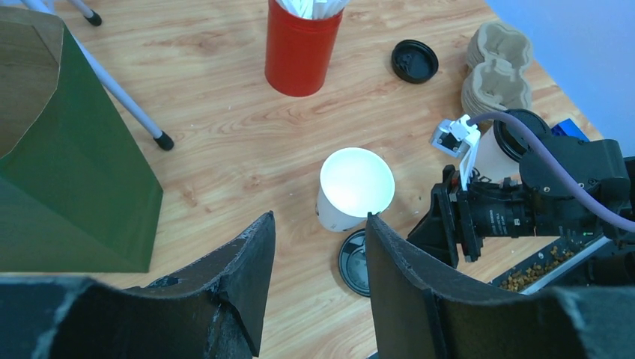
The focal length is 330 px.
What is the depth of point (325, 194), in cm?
36.1
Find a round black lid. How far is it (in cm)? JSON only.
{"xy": [353, 272], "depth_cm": 43.4}
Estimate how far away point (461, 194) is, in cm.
33.6
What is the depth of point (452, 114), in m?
0.602
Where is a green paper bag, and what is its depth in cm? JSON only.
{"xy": [82, 192], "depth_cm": 23.0}
